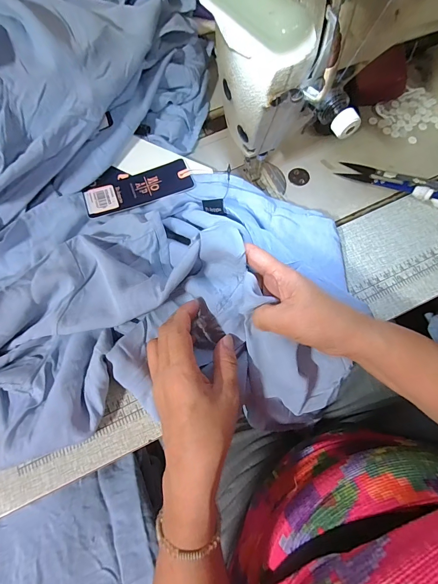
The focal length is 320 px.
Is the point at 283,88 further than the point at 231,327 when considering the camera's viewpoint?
No

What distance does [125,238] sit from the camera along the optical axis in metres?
0.326

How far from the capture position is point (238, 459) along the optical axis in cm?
45.3

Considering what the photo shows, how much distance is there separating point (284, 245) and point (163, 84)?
0.249 meters

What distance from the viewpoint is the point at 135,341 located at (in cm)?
28.8

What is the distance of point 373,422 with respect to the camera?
1.469 ft

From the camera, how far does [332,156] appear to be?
15.05 inches

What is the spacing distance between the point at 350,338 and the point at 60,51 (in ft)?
1.210

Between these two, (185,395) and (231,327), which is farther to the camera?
(231,327)

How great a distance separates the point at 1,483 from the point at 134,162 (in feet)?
1.140

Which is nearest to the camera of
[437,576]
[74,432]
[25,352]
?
[437,576]

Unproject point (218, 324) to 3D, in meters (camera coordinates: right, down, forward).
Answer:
(0.000, 0.029, 0.287)

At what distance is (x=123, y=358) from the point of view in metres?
0.281

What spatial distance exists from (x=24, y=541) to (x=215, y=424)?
1.126 feet

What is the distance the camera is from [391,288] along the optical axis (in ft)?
1.087

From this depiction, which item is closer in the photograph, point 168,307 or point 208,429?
point 208,429

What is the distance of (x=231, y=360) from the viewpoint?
0.271 meters

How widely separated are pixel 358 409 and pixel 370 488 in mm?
173

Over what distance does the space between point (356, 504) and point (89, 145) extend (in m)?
0.445

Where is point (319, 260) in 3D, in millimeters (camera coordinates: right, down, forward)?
(103, -32, 325)

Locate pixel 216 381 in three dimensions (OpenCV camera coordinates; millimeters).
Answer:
(-2, 73, 262)

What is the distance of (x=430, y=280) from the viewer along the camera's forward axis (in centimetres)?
33.3

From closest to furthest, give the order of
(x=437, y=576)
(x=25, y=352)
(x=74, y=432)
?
(x=437, y=576) < (x=74, y=432) < (x=25, y=352)
